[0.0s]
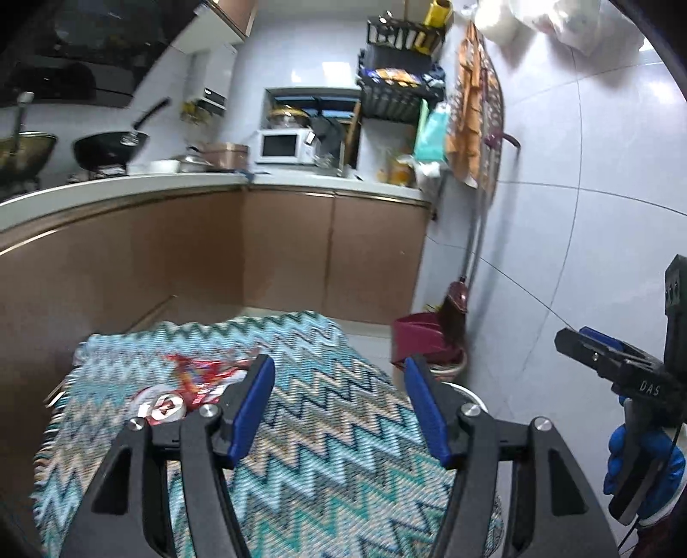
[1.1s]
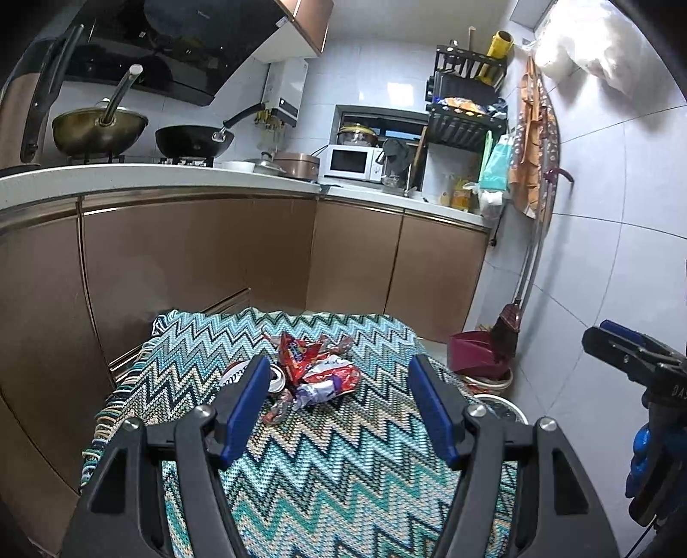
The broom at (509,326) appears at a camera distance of 0.78 m.
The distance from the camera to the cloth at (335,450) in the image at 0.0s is 0.31 m.
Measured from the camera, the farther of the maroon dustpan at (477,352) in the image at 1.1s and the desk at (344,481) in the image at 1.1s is the maroon dustpan.
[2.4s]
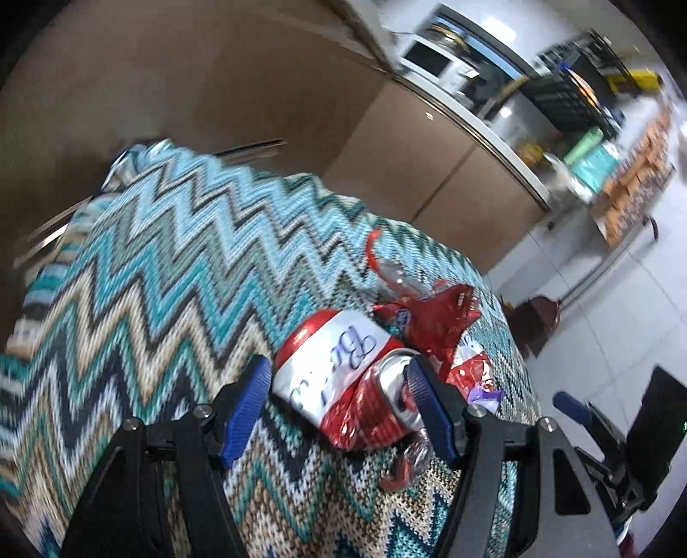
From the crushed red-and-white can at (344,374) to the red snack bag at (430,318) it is 0.08 m.
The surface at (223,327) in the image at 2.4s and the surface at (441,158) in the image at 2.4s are 1.10 m apart.
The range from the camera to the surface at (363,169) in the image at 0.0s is 1.63 m.
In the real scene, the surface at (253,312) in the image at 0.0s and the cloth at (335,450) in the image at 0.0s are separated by 1.23 m, point to point.
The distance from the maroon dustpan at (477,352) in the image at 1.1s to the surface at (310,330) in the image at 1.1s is 0.70 m.
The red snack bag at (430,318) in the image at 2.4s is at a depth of 0.18 m.
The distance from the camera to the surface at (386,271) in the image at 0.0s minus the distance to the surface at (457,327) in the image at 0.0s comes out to 0.54 m.
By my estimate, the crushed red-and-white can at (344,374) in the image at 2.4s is 0.15 m from the camera.
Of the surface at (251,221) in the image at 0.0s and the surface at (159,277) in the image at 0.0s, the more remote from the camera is the surface at (251,221) in the image at 0.0s.
